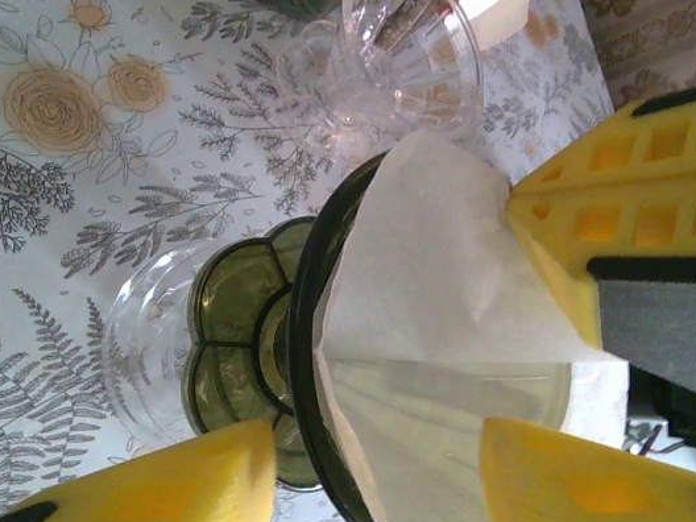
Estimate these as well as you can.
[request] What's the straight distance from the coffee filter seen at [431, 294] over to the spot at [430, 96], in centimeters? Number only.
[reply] 24.7
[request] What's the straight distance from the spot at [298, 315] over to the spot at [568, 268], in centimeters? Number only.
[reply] 5.6
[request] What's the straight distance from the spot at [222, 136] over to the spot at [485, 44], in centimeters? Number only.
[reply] 26.8
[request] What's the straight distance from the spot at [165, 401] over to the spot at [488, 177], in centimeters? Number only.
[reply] 19.7
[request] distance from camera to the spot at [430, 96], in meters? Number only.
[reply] 0.327
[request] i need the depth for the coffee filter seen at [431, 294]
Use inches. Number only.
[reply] 4.3
